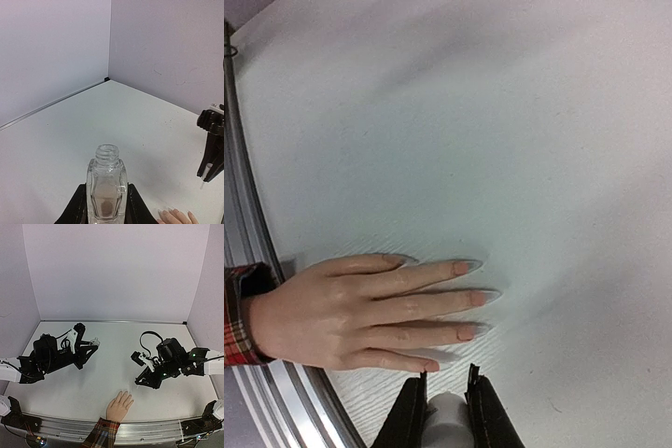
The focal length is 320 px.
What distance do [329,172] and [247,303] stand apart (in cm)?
14.3

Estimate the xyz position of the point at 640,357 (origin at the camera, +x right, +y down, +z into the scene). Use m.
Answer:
(0.142, 0.098, 0.194)

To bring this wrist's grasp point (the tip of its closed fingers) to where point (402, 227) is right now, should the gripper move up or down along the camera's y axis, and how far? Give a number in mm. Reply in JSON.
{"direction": "up", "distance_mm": 49}

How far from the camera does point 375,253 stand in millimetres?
248

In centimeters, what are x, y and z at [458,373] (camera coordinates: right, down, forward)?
(0.8, 11.0, 22.0)

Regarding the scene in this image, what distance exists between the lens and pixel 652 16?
0.880 feet

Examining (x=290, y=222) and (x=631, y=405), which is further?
(x=290, y=222)

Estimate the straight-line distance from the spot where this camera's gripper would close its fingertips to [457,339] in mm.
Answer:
123

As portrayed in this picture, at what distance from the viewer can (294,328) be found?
20.7 cm

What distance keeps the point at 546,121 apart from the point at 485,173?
0.072 meters

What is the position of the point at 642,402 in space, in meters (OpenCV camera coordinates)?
(0.144, 0.132, 0.184)

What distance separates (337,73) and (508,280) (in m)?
0.293

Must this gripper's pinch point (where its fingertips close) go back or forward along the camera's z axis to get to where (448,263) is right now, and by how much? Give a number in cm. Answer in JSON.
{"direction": "forward", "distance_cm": 13.5}

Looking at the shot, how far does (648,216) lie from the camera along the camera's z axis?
219 mm

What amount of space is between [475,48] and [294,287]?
279 mm

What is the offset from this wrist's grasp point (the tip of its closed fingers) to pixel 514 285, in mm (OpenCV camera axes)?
(46, -6, 135)

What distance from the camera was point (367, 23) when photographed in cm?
34.6

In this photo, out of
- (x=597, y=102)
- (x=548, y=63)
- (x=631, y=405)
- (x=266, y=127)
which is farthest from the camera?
(x=266, y=127)

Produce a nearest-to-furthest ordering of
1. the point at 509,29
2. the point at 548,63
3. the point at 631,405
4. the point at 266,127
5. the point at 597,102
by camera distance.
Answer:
1. the point at 631,405
2. the point at 597,102
3. the point at 548,63
4. the point at 509,29
5. the point at 266,127

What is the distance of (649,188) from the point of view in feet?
0.737

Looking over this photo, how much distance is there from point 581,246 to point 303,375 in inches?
9.73

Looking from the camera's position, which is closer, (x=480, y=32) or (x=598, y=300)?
(x=598, y=300)

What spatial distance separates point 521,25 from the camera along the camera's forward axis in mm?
294

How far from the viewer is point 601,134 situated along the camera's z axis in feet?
0.802

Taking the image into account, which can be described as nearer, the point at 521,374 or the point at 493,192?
the point at 521,374

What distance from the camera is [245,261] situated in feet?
0.900

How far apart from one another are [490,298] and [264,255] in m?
0.215
